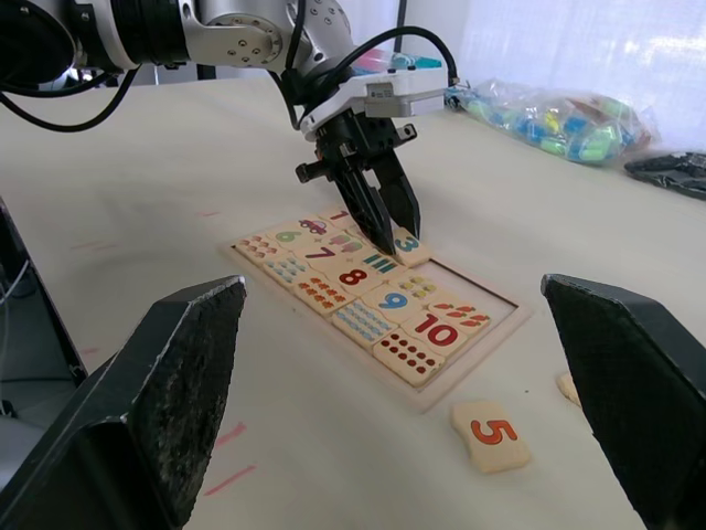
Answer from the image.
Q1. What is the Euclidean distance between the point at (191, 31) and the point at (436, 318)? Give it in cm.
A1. Estimated: 25.1 centimetres.

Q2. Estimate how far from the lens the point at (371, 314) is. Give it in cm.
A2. Roughly 27.4 centimetres.

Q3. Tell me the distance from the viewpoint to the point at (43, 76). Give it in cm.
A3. The point at (43, 76) sits about 28.6 centimetres away.

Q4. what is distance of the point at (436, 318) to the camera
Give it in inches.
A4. The point at (436, 318) sits about 10.9 inches away.

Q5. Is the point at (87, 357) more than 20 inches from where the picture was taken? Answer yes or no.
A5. No.

